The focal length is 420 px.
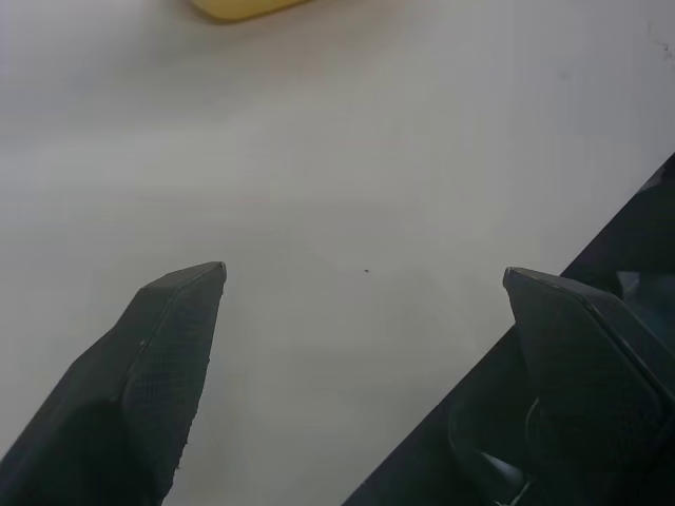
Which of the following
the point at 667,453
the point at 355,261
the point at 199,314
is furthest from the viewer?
the point at 355,261

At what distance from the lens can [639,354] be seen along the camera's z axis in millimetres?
60

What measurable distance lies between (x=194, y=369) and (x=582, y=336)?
6.9 centimetres

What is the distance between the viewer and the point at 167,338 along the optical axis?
2.64 inches

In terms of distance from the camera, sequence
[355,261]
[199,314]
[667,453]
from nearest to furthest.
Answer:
[667,453] → [199,314] → [355,261]

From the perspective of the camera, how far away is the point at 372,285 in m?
0.13

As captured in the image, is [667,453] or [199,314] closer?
[667,453]

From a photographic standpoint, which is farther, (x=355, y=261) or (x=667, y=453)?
(x=355, y=261)

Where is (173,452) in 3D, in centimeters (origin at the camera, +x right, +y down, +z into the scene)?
(-2.7, 3.3, 6.9)

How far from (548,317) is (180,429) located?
7.1 centimetres

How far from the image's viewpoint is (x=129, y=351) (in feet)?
0.20

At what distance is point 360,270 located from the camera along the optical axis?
132 mm

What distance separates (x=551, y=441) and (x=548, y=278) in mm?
31

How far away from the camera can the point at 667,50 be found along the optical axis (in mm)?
212

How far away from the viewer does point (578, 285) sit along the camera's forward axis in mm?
77

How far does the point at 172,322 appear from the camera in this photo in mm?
68

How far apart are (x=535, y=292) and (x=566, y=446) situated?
0.095ft

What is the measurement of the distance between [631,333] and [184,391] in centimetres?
7.4

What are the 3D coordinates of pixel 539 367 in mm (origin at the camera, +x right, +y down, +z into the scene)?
(41, 23, 84)

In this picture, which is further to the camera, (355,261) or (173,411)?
(355,261)

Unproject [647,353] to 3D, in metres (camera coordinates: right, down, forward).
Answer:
(0.046, 0.015, 0.060)

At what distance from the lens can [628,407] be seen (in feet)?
0.19
